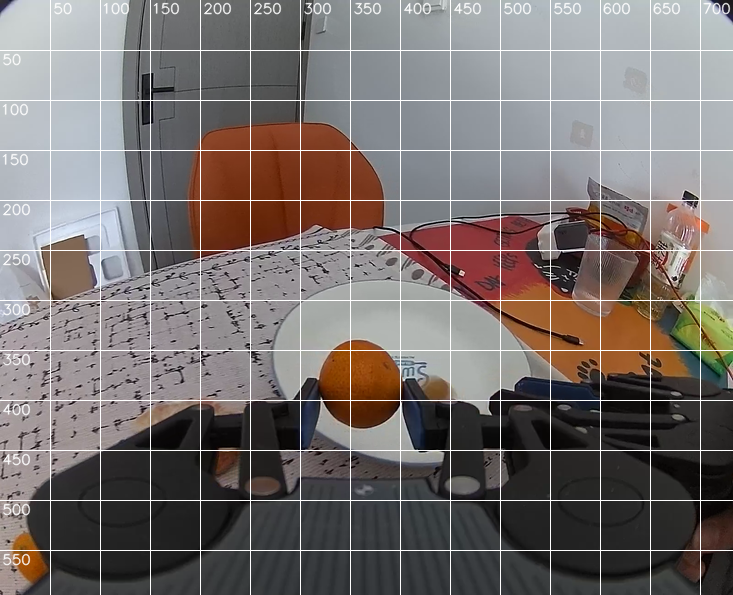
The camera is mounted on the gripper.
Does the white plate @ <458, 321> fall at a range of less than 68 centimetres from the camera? Yes.
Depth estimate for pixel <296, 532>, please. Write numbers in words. Five centimetres.
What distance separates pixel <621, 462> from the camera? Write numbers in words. Five centimetres.
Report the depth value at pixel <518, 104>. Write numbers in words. Seventy centimetres.
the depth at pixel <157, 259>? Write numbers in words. One hundred forty-four centimetres.
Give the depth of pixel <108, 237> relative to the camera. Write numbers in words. One hundred twenty-one centimetres.
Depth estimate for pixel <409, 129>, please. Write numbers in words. One hundred three centimetres.
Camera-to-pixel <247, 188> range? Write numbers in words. Sixty-five centimetres.
